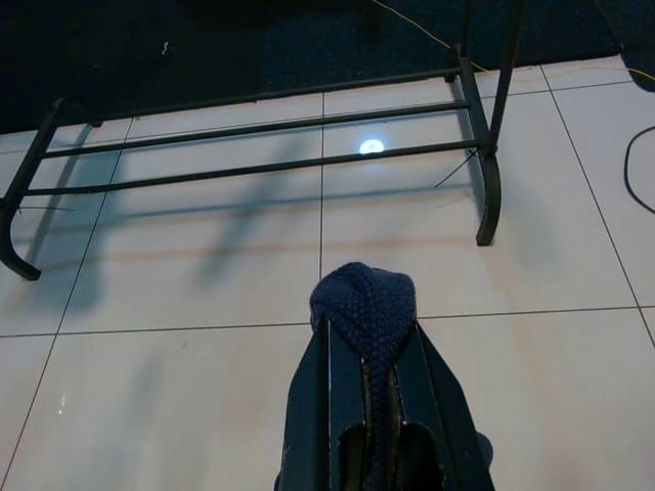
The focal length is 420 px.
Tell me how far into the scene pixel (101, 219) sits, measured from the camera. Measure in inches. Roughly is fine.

40

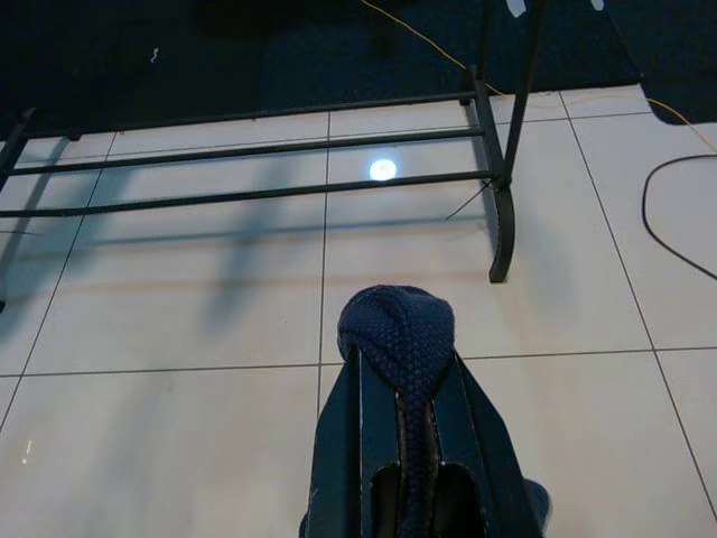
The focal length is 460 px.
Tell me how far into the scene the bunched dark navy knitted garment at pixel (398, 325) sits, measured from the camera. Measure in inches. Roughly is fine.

3

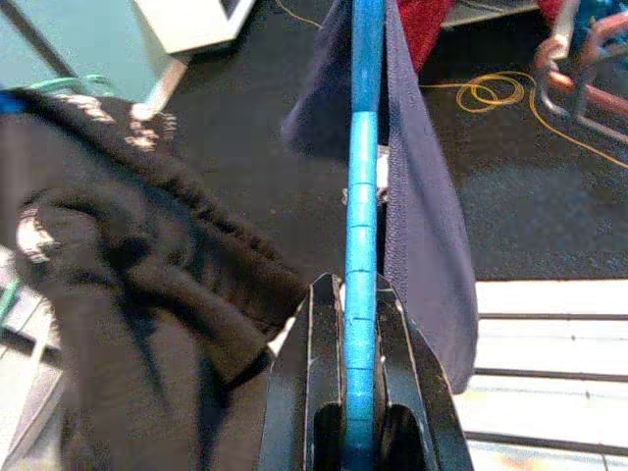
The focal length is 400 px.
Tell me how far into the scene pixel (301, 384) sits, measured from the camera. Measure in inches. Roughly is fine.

3

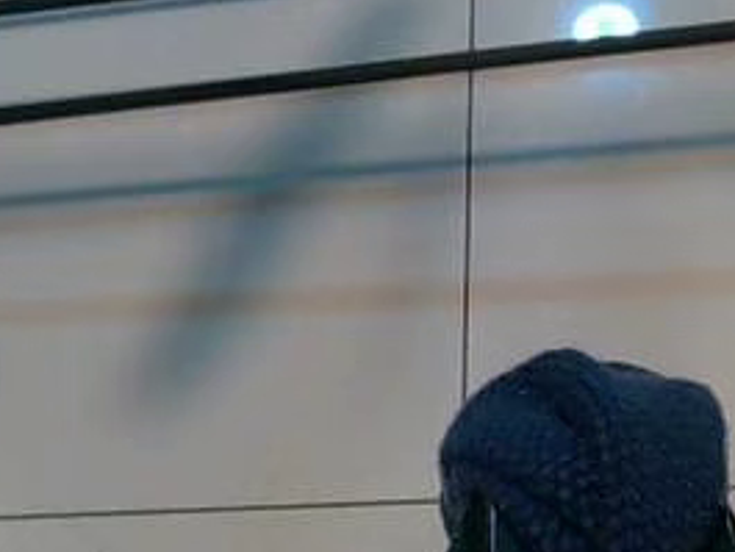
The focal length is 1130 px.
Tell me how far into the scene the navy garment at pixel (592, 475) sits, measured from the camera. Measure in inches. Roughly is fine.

3

